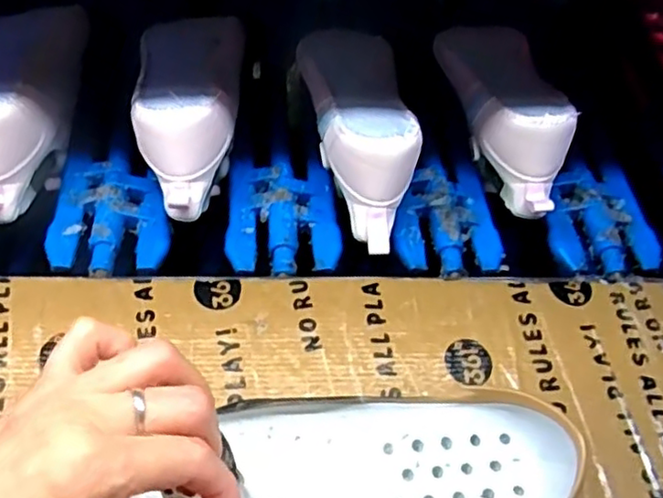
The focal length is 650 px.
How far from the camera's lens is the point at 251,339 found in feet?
1.426

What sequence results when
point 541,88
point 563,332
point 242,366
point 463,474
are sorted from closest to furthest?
point 463,474, point 242,366, point 563,332, point 541,88

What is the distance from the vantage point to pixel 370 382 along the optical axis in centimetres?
42.9

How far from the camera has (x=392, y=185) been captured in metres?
0.487

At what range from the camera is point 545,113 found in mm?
506

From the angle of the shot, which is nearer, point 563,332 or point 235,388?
point 235,388

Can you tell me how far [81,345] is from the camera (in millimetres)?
254

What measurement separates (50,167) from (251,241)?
0.184 m

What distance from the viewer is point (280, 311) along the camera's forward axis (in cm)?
44.9

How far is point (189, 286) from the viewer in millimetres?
451

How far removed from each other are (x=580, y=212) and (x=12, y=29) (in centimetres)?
51.9

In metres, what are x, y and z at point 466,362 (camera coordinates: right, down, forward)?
(0.092, 0.077, 0.445)

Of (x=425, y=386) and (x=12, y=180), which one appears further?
(x=12, y=180)

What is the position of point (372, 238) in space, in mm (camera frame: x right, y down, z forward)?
(32, -8, 502)

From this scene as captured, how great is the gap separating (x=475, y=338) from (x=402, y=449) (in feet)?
0.353

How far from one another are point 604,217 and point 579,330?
0.144 metres

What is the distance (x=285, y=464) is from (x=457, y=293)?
0.587 ft

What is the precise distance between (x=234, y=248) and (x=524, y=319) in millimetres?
227

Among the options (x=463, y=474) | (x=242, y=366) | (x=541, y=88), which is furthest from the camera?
(x=541, y=88)

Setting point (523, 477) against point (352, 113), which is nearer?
point (523, 477)

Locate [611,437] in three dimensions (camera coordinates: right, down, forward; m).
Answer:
(0.183, 0.123, 0.431)

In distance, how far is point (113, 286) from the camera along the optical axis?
1.451 feet

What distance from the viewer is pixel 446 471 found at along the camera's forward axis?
383mm
